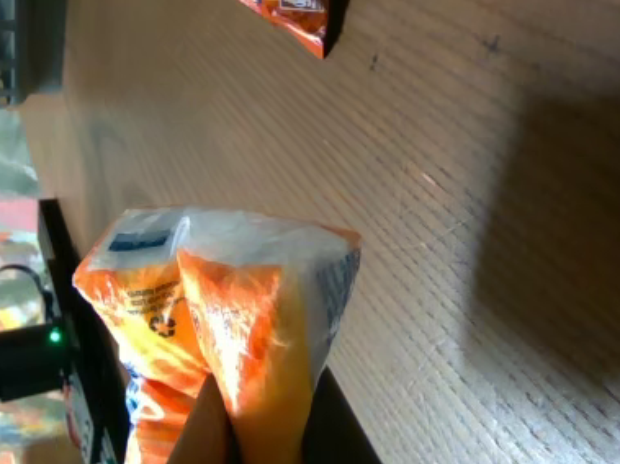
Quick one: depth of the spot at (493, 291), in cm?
12.9

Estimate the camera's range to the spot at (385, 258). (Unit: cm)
15.7

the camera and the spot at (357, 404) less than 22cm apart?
Yes

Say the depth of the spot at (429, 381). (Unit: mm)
148

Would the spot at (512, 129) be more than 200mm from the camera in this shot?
No

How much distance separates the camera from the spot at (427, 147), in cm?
14.0

